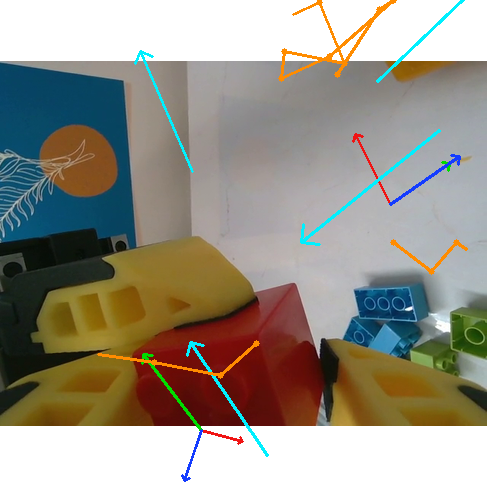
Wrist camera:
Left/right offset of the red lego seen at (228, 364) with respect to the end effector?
left by 0.4 cm
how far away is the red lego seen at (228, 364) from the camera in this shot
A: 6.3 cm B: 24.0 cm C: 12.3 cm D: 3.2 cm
A
